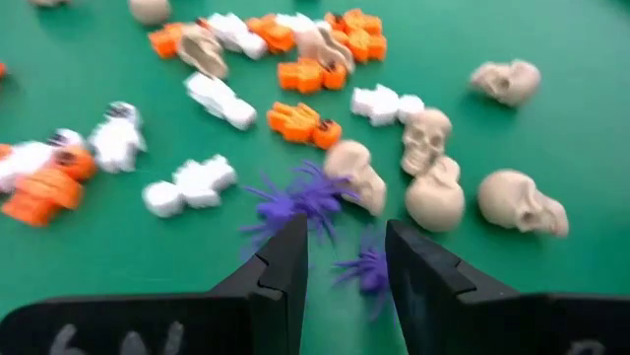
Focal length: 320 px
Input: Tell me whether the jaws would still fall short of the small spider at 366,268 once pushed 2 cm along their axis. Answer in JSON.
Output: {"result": false}
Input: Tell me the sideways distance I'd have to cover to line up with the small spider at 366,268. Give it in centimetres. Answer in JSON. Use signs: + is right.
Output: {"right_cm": 0.9}
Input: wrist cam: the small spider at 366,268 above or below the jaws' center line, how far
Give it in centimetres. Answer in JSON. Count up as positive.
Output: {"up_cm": -2.2}
